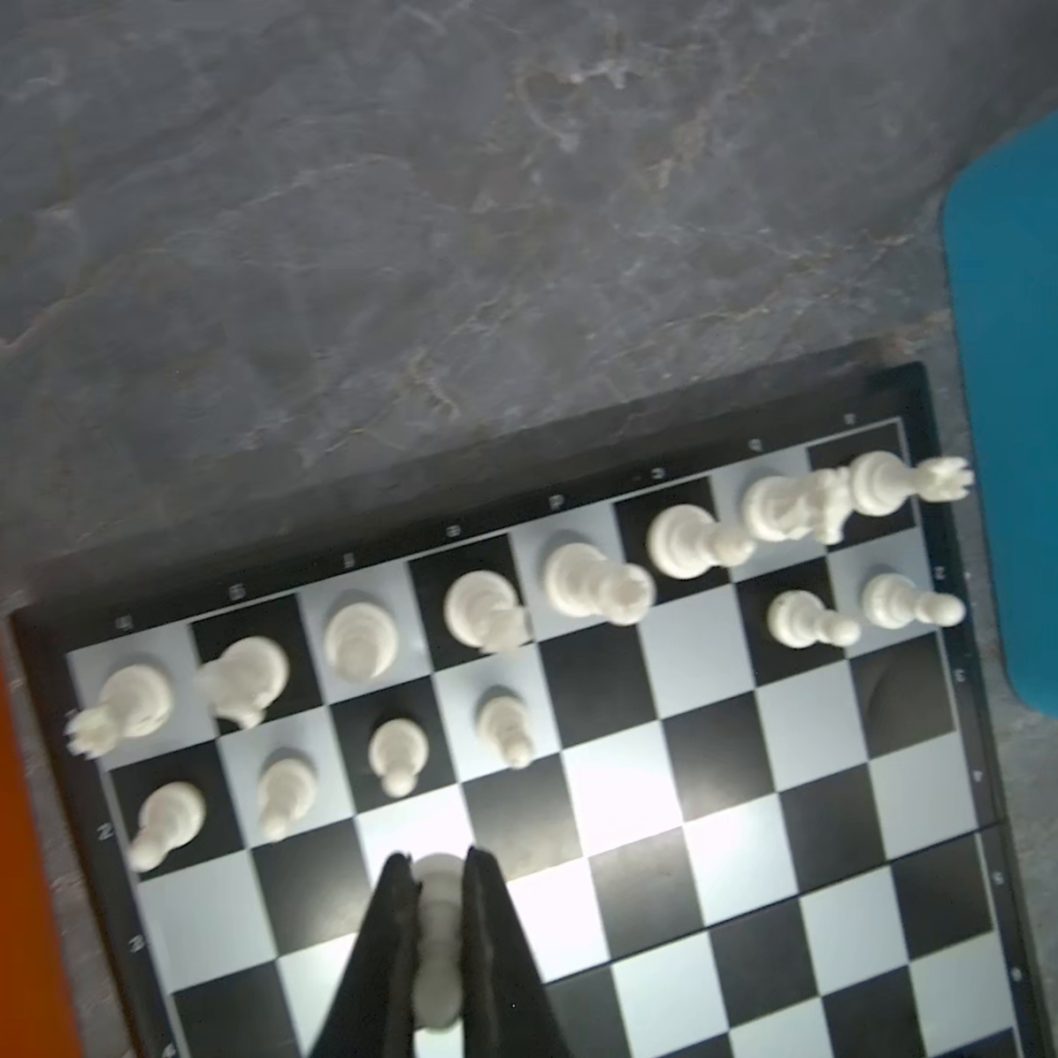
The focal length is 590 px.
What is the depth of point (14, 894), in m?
0.16
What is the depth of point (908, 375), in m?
0.18
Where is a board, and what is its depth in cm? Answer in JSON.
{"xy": [751, 842], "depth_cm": 18.3}
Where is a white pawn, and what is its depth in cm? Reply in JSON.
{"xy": [804, 624], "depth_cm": 17.3}
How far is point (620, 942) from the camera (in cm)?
18.0
